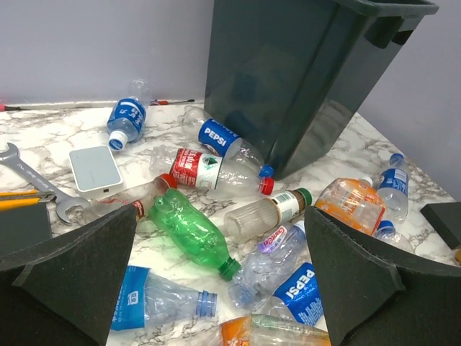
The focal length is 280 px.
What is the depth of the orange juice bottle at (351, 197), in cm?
47.7
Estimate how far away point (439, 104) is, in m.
0.72
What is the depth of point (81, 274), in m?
0.10
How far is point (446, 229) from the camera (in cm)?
57.3
